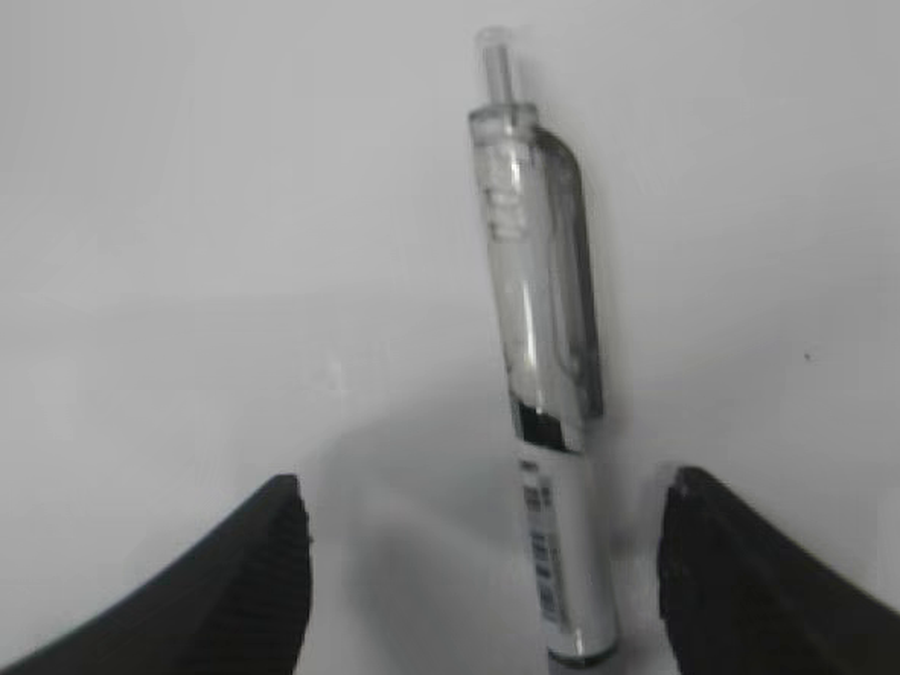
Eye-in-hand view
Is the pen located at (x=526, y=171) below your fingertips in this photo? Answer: No.
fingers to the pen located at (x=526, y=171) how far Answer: About 5.2 centimetres.
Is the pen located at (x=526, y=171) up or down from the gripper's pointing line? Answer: Up.
